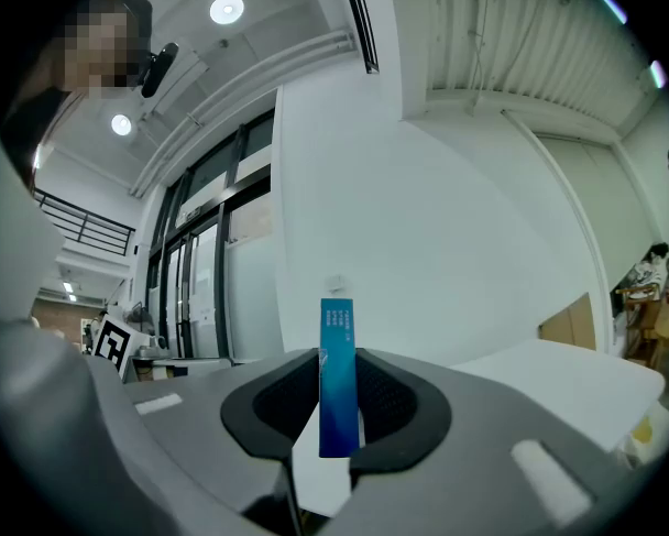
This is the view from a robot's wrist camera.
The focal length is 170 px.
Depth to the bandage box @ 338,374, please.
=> 3.7 in.
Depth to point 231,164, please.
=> 84.0 in.
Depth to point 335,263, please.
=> 36.8 in.
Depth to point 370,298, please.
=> 33.0 in.
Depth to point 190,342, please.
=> 61.1 in.
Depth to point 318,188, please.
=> 43.1 in.
